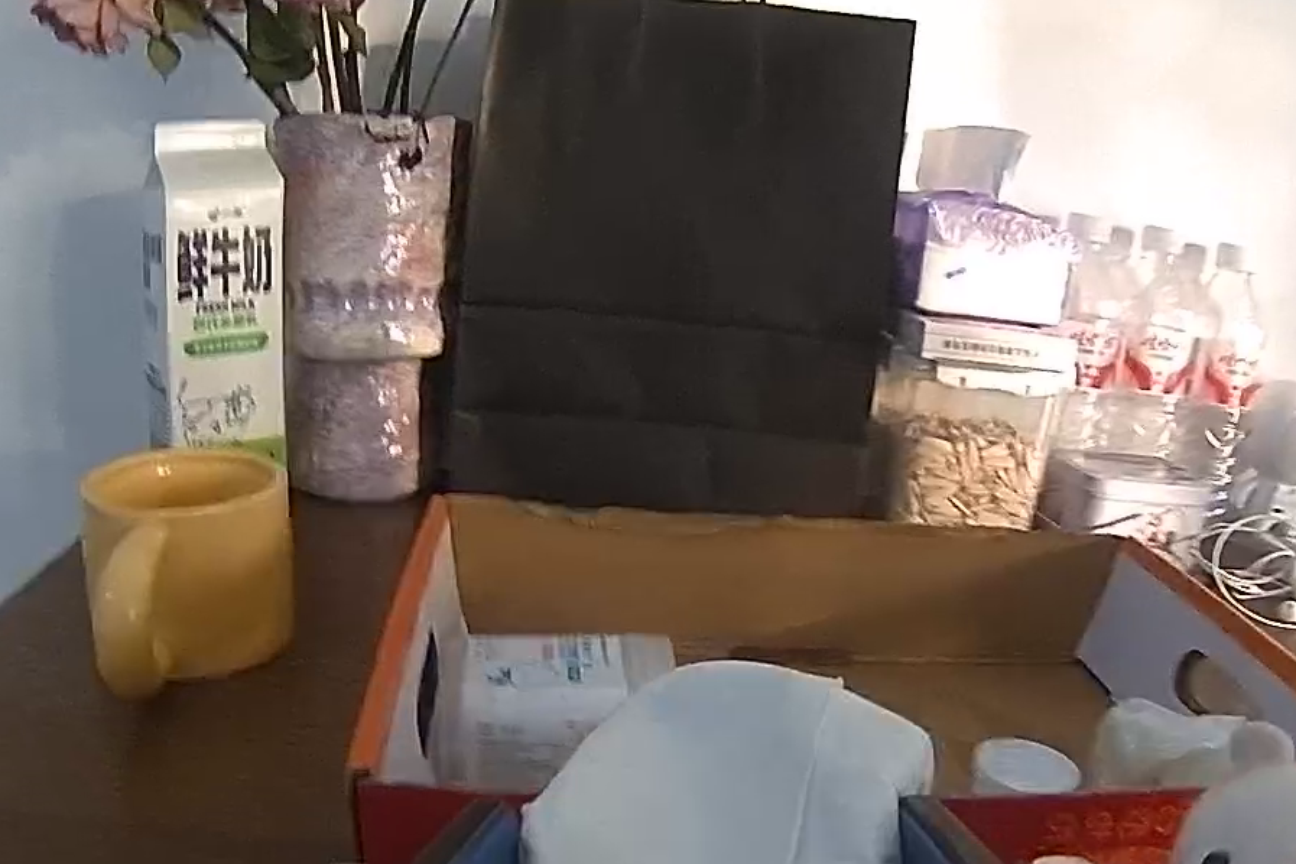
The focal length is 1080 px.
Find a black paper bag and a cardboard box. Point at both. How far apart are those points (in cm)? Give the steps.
Black paper bag: pixel (685, 169), depth ≈ 60.2 cm
Cardboard box: pixel (974, 632), depth ≈ 50.6 cm
Gap across the image ≈ 29.7 cm
Depth gap = 60.2 - 50.6 = 9.6 cm
Distance = sqrt(gap across the image^2 + depth gap^2) = sqrt(29.7^2 + 9.6^2) = 31.2 cm
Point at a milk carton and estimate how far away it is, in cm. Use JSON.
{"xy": [211, 255], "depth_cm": 53.4}
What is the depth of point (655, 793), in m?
0.139
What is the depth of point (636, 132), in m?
0.595
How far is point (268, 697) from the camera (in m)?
0.414
